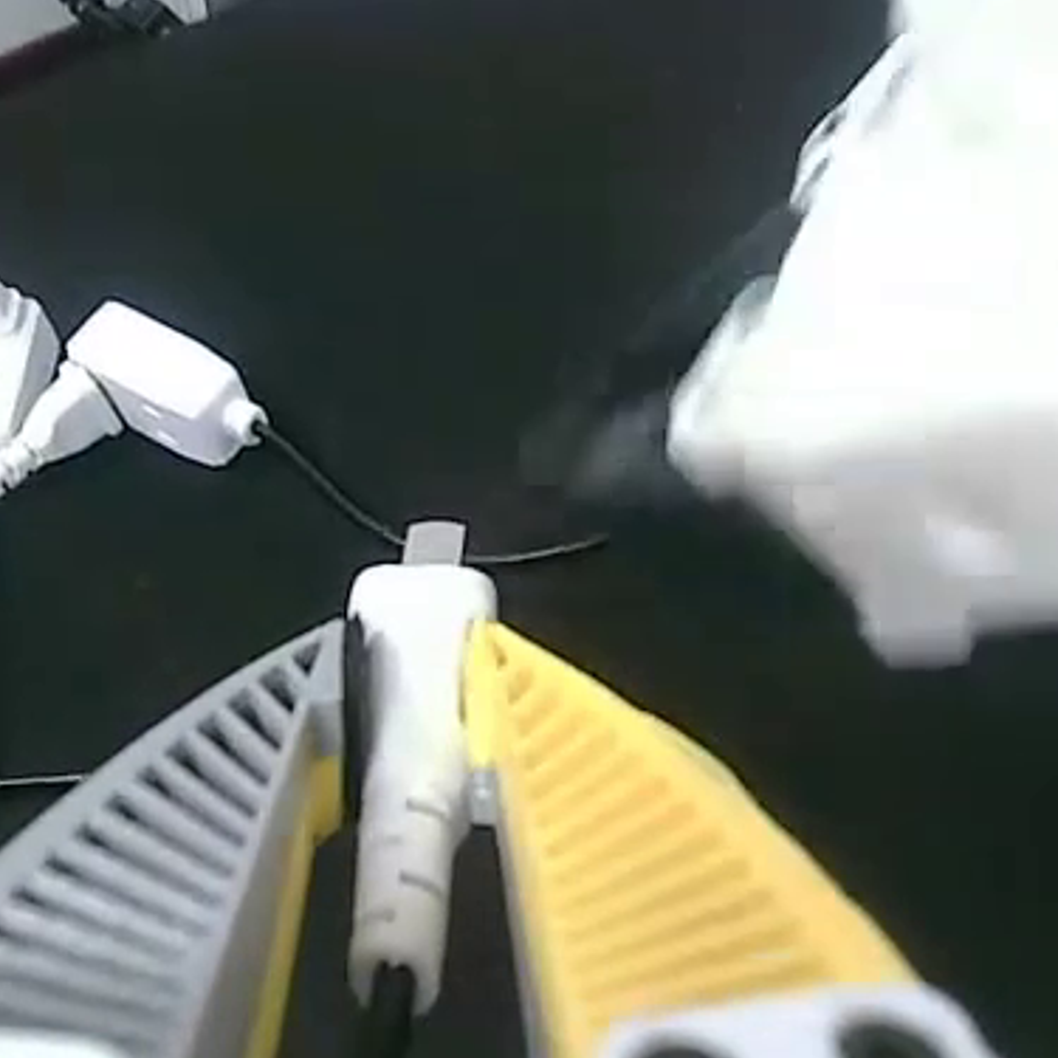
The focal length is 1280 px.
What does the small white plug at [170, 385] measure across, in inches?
1.1 in.

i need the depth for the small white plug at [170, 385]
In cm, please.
34.1 cm.

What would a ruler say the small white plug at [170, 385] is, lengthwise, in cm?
5.9 cm.

